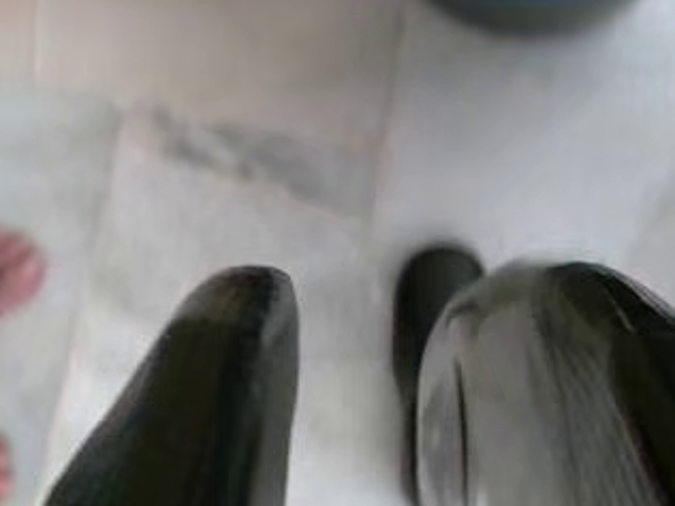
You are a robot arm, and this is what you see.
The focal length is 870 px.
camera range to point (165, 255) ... 0.647 meters
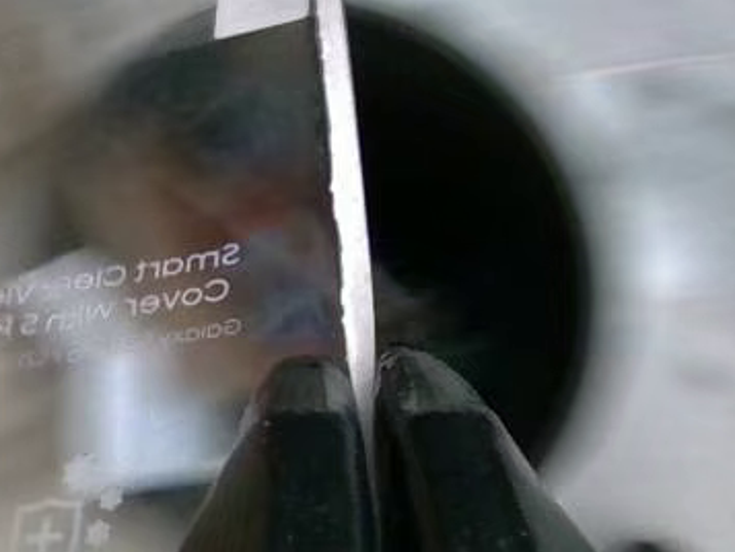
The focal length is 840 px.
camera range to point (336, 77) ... 0.113 meters
